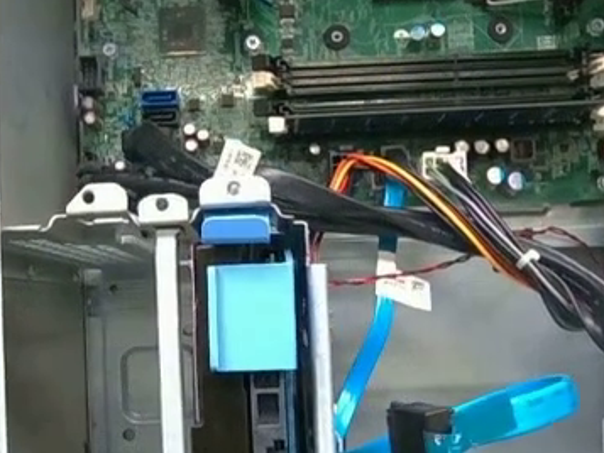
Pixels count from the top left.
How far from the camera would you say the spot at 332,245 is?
27.8 centimeters
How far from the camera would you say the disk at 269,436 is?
16.4 centimeters
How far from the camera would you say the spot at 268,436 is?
16.4 centimeters
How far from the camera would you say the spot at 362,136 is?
30.7 centimeters
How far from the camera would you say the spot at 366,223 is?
25.1 centimeters
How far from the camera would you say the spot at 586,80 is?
31.0 centimeters
